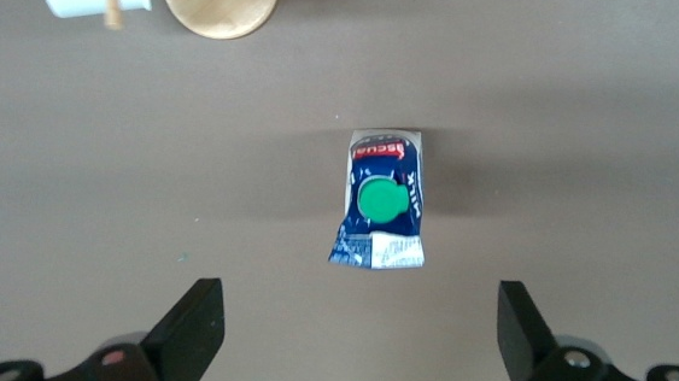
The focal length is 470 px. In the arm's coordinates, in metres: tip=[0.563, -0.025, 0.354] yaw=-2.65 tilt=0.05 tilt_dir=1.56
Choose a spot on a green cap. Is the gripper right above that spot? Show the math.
Green cap: pixel (384, 199)
Where the gripper would land: (380, 188)
Offset right in the picture ~ 0.002 m
Offset up in the picture ~ -0.008 m
Picture right, in the arm's axes = (cos(yaw), sin(yaw)) = (cos(-2.65), sin(-2.65)) = (-0.882, -0.472)
Picture up, in the arm's axes = (-sin(yaw), cos(yaw)) = (0.472, -0.882)
Move = offset right * picture right + offset up * picture up = 0.002 * (-0.882, -0.472) + (-0.008) * (0.472, -0.882) = (-0.006, 0.006) m
Target = tip + move = (0.563, -0.025) + (-0.006, 0.006) = (0.557, -0.019) m
Distance to move = sqrt((-0.006)**2 + 0.006**2) = 0.008 m
Lined up (within 0.02 m)? 0.008 < 0.02, so yes
